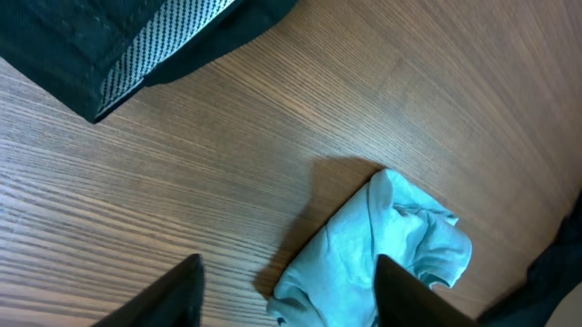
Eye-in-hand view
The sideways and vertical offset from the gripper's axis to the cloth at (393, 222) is 108 millimetres to the right and 122 millimetres down.
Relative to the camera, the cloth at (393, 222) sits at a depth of 314 millimetres.
